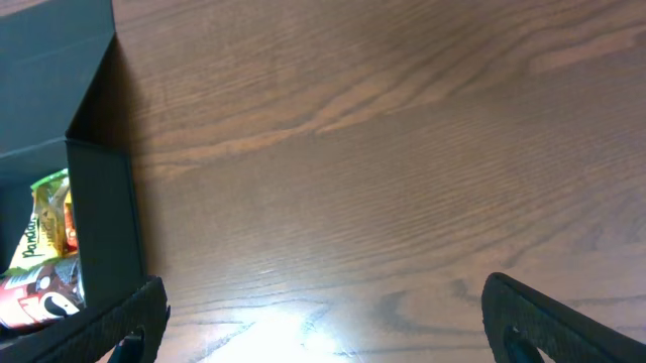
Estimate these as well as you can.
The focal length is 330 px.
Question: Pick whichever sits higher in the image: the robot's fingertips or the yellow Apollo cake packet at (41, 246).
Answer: The yellow Apollo cake packet at (41, 246)

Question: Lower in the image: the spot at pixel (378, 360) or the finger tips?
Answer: The spot at pixel (378, 360)

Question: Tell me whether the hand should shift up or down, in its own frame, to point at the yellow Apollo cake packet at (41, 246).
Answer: Down

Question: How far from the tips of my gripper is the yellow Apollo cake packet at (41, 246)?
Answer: About 372 mm

